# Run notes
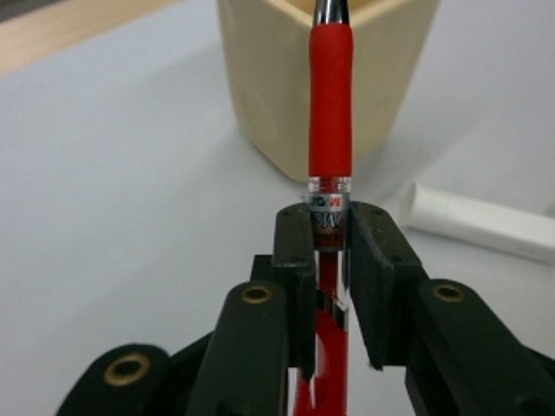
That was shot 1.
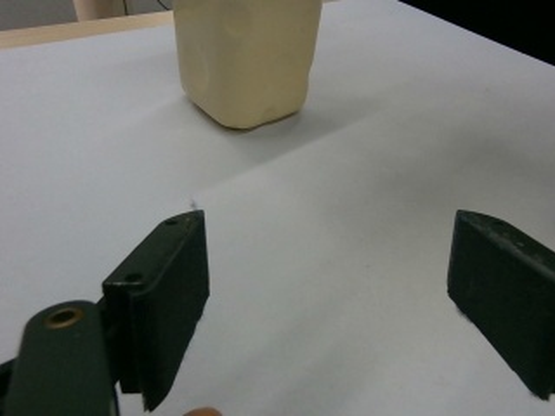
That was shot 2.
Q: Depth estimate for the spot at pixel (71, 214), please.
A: 21.9 cm
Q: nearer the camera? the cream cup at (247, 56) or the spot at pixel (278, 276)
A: the spot at pixel (278, 276)
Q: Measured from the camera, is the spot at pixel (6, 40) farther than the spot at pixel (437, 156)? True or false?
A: true
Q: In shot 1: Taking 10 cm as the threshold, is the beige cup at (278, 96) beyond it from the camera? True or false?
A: true
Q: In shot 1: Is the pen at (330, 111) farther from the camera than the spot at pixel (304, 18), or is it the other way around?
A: the spot at pixel (304, 18)
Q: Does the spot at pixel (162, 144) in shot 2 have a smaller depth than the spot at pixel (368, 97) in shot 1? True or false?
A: false
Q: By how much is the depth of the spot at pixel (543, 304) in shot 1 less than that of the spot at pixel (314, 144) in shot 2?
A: 9.7 cm
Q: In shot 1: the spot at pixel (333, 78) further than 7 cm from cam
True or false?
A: true
